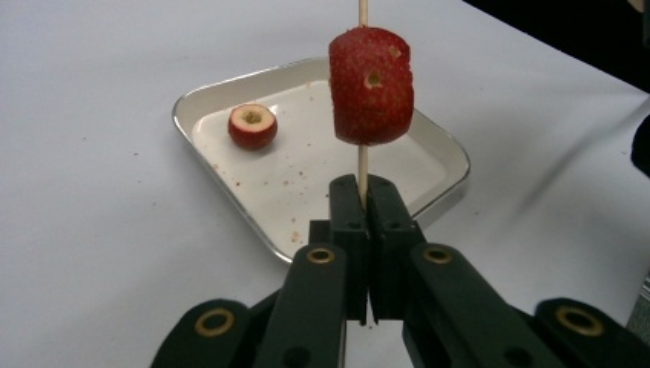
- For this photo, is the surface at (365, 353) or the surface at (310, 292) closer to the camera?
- the surface at (310, 292)
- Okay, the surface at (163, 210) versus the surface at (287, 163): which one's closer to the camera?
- the surface at (163, 210)
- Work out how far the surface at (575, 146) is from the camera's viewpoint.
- 28.5 centimeters
